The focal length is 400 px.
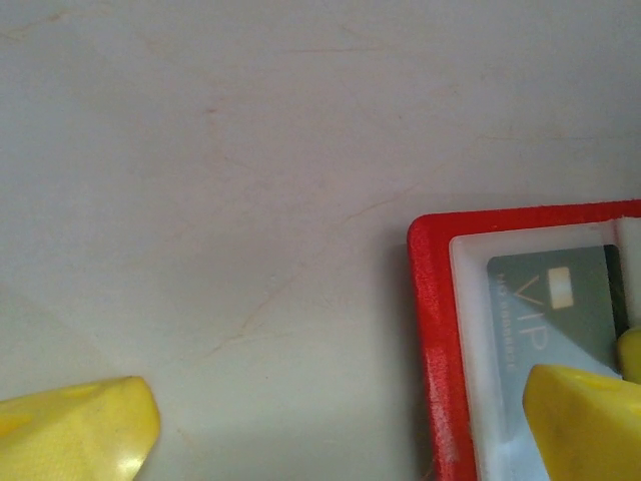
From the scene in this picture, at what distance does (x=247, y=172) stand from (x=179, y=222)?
0.069 feet

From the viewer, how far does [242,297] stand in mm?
98

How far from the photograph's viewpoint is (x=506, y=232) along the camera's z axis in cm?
10.3

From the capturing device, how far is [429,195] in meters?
0.112

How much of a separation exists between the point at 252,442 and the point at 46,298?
59 mm

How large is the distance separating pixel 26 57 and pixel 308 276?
3.35 inches

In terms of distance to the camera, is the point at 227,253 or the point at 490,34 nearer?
the point at 227,253

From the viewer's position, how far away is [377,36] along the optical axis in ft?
0.372

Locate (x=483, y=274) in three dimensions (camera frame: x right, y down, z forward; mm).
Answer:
(41, 9, 99)

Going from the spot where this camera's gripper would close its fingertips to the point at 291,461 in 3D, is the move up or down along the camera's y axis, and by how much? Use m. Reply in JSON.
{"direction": "down", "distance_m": 0.020}

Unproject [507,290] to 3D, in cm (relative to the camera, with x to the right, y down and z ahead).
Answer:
(4.8, 1.3, 10.1)

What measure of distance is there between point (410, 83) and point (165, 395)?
10.6 centimetres

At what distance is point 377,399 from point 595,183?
0.098 m

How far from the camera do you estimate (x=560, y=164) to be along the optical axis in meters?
0.124

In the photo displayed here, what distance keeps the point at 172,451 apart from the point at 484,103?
0.127 m

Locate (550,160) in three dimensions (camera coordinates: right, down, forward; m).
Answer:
(0.072, -0.025, 0.123)

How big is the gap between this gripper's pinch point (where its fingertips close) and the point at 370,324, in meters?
0.020

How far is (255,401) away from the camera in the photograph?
3.80 inches

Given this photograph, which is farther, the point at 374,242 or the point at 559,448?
the point at 374,242

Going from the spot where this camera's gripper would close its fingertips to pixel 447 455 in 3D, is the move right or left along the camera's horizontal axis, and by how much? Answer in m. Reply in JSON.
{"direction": "right", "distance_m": 0.029}

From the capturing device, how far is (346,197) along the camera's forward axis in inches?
4.20

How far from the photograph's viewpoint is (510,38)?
0.408 ft

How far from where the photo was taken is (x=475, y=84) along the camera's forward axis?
120mm

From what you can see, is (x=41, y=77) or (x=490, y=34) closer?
(x=41, y=77)

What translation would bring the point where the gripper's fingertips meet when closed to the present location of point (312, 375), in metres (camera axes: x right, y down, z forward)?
(-0.004, 0.000, 0.007)
